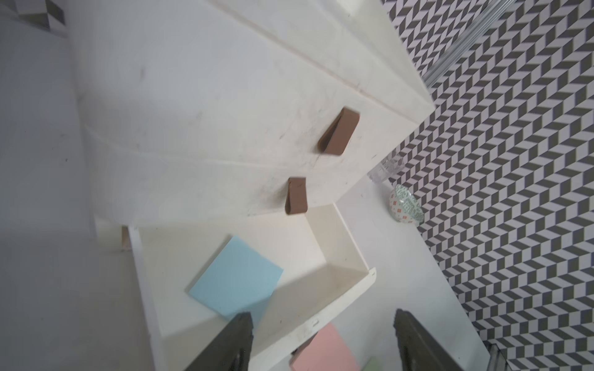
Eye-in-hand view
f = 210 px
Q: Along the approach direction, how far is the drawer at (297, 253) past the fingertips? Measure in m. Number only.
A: 0.193
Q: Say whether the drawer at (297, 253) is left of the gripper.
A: Yes
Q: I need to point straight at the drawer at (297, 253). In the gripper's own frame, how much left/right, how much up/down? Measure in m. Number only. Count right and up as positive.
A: -0.027, -0.132
